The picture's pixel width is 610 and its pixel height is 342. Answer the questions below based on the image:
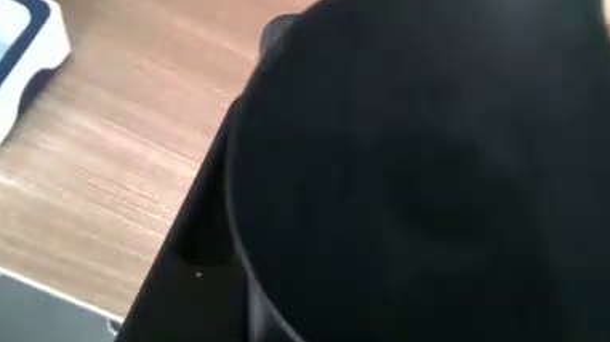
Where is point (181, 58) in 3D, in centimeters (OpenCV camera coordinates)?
(-11.0, -10.1, 45.8)

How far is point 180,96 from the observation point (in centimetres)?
45.0

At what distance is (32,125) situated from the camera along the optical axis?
1.344 ft

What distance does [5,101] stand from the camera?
391mm

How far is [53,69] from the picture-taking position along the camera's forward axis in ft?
1.382

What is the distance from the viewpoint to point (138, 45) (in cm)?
44.8

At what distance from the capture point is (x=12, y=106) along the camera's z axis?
0.396 m

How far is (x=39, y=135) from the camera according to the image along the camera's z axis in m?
0.410

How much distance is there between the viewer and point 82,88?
42.6 cm

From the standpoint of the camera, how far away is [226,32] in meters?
0.479
